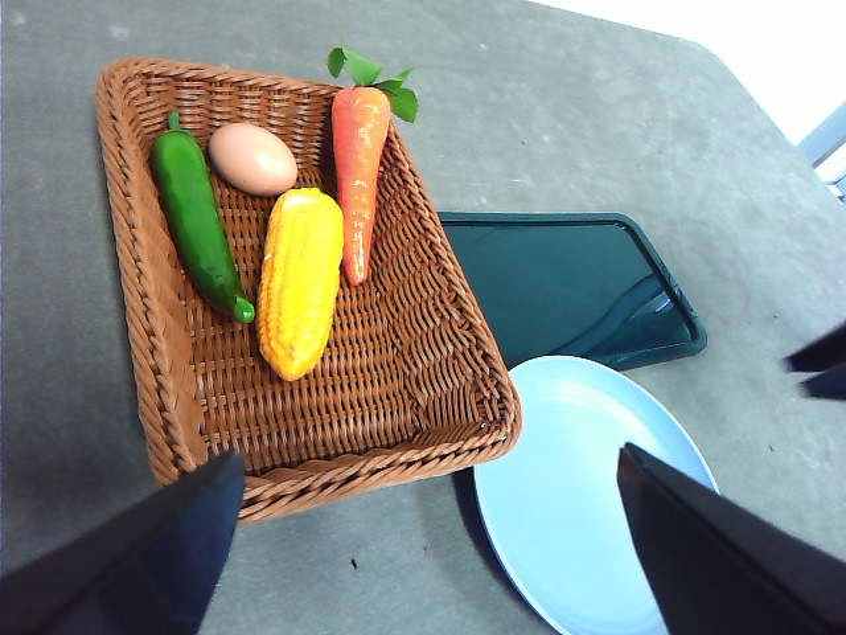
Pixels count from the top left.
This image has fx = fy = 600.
Which edge should a side-to-side scan start from, left or right, if the red-orange carrot at (362, 106) is meant to come after the green vegetable at (180, 171)?
A. left B. right
A. left
If this image were a map with north pointing down, which of the corn at (304, 245) or the red-orange carrot at (362, 106) would lie further north?
A. the corn B. the red-orange carrot
A. the corn
If the gripper were lined up over the red-orange carrot at (362, 106) but meant to reach the green vegetable at (180, 171), which way should it shift in the image, left or right?
A. left B. right
A. left
